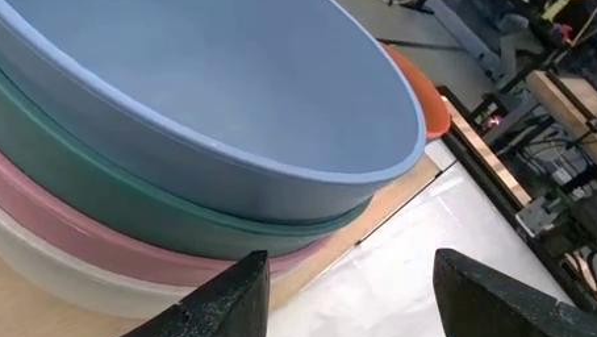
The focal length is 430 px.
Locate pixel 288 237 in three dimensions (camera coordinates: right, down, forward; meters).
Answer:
(-0.003, 0.019, 0.114)

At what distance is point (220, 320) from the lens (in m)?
0.067

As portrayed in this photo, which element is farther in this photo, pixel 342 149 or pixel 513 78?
pixel 513 78

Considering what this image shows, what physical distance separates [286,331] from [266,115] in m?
0.252

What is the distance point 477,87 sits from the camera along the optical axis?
3499 mm

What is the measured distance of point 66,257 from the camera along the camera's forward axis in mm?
111

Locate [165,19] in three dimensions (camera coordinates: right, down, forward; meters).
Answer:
(-0.059, -0.066, 0.195)

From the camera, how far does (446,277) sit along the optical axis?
94 millimetres

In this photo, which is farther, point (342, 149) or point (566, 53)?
point (566, 53)

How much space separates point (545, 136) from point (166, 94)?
9.465ft

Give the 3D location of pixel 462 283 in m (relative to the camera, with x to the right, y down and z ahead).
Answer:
(0.034, 0.024, 0.086)

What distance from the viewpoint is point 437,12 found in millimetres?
3952

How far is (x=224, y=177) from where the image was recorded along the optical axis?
0.308 ft

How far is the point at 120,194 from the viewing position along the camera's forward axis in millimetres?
95

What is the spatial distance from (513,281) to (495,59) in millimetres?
4065

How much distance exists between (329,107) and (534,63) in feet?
12.286

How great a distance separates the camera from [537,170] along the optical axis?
2.637m

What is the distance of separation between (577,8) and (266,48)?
4.009 metres

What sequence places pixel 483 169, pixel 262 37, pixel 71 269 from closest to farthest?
pixel 71 269 < pixel 262 37 < pixel 483 169

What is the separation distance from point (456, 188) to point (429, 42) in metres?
3.120

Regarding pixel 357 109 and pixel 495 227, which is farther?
pixel 495 227

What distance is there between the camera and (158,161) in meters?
0.090

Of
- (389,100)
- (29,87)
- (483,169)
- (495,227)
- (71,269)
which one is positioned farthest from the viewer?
(483,169)
